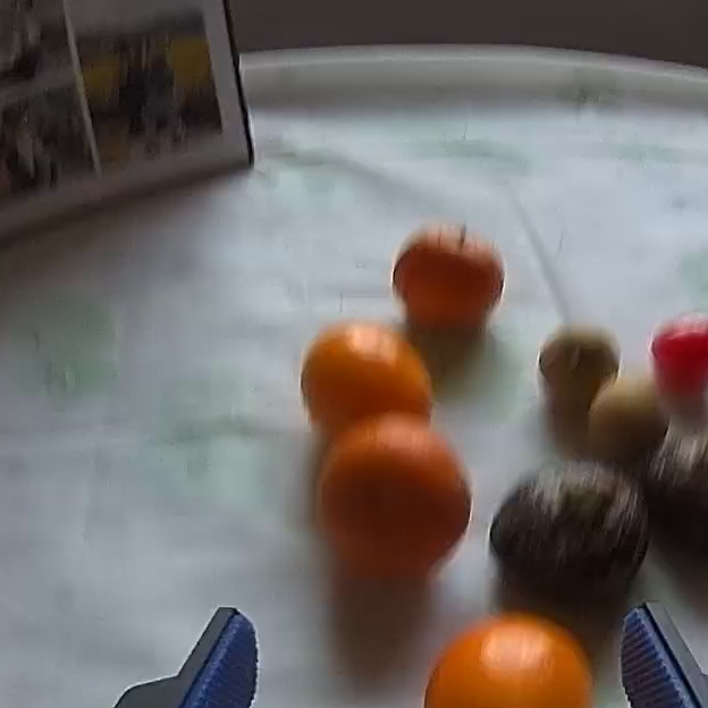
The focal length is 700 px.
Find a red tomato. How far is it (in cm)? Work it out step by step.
Pixel: (688, 351)
Edge pixels: (684, 317), (699, 392)
Size in pixels = sqrt((699 - 684)**2 + (392 - 317)**2) = 76 px
Actual size ~ 2.6 cm
Depth = focal length * actual size / size in pixels = 700 * 2.6 / 76 = 23.9 cm
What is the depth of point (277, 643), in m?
0.168
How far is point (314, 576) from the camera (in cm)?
18.3
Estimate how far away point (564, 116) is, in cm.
39.6
